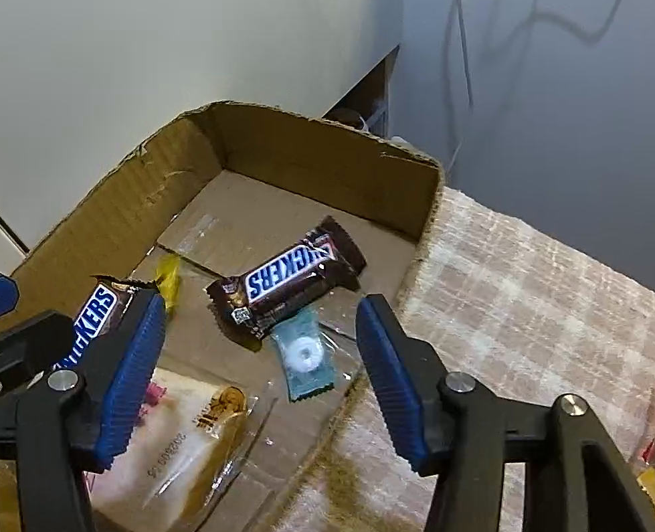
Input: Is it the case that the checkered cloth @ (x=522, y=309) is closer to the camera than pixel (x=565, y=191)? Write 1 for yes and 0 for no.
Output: 1
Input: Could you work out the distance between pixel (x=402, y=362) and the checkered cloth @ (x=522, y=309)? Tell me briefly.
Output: ~16.2 centimetres
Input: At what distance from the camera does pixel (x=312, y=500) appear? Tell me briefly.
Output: Close to 17.3 centimetres.
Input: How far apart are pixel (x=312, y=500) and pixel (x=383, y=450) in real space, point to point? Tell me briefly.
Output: About 4.1 centimetres apart.
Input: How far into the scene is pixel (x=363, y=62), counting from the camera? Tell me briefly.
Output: Pixel (x=363, y=62) sits about 55.1 centimetres away.
